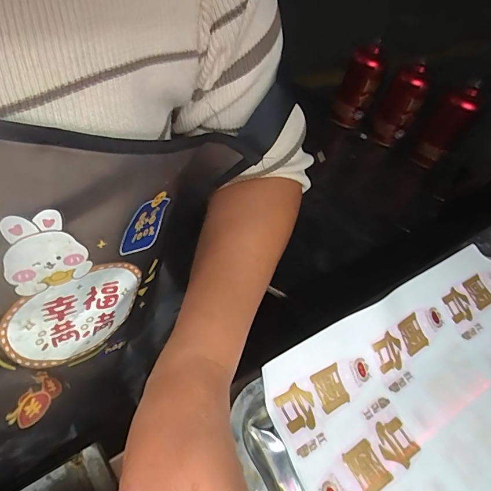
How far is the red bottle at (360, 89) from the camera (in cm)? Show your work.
Endpoints: (378, 39), (342, 127)
Actual size ≈ 22.0 cm
Apparent size = √((378 − 342)² + (127 − 39)²) = 95 px
Focal length ≈ 380 px
Depth = focal length × actual size / apparent size = 380 × 22.0 / 95 = 88.0 cm
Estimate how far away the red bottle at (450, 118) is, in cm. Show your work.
Endpoints: (480, 79), (415, 162)
Actual size ≈ 22.1 cm
Apparent size = √((480 − 415)² + (162 − 79)²) = 105 px
Depth = focal length × actual size / apparent size = 380 × 22.1 / 105 = 80.0 cm
